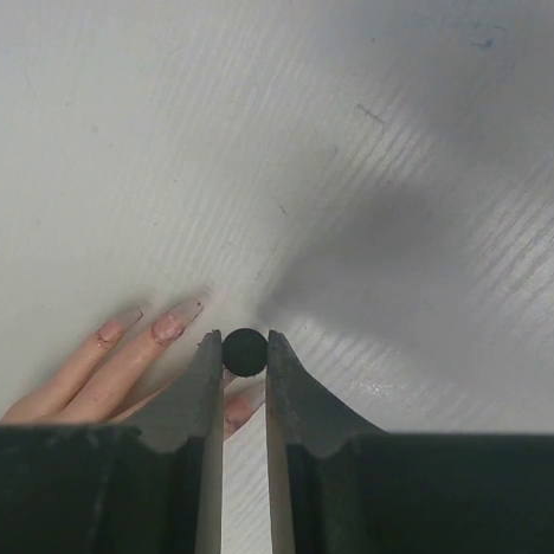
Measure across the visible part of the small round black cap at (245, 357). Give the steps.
Actual span ≈ 1.6 cm
Endpoints: (245, 328), (245, 377)
Span in pixels = 377 - 328 = 49 px
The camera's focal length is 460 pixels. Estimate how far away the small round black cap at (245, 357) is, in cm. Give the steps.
Depth = focal length * actual span / span in pixels = 460 * 1.6 / 49 = 15.0 cm
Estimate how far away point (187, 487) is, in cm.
5.3
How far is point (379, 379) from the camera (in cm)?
17.2
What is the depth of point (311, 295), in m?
0.172
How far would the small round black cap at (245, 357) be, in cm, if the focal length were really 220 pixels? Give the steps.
Depth = focal length * actual span / span in pixels = 220 * 1.6 / 49 = 7.2 cm
